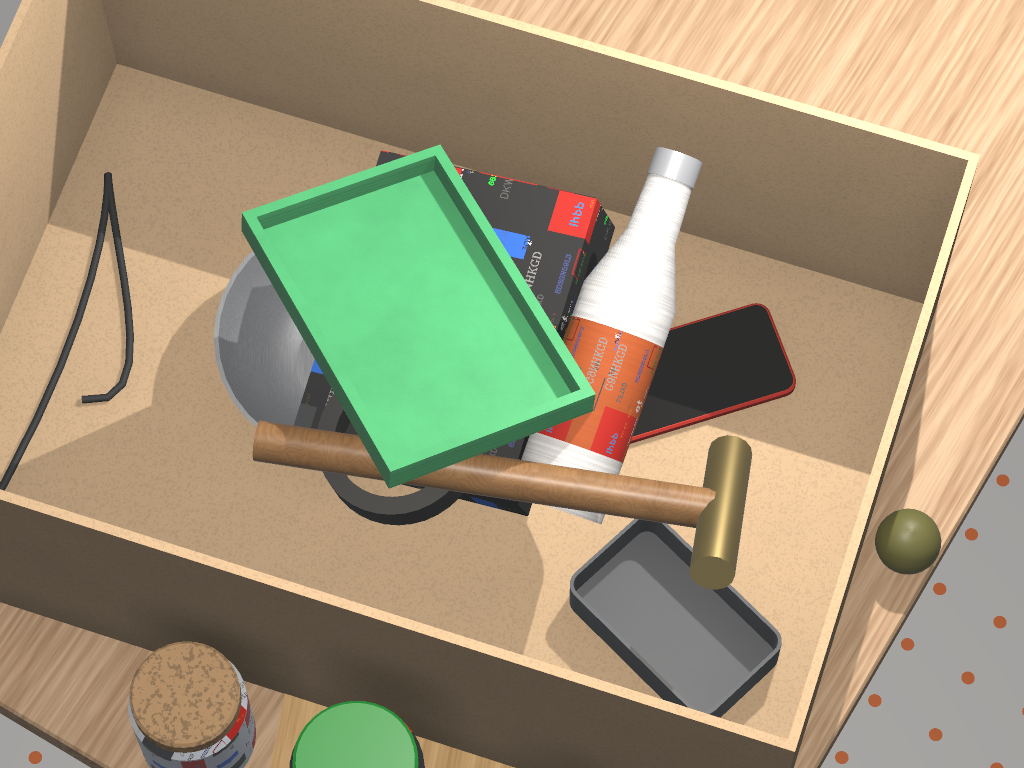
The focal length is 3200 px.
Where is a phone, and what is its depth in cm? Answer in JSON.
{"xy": [716, 371], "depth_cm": 213.7}
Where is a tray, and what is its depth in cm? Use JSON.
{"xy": [416, 315], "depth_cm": 196.6}
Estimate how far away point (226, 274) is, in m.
2.175
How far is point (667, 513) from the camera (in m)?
1.919
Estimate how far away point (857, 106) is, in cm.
222.6
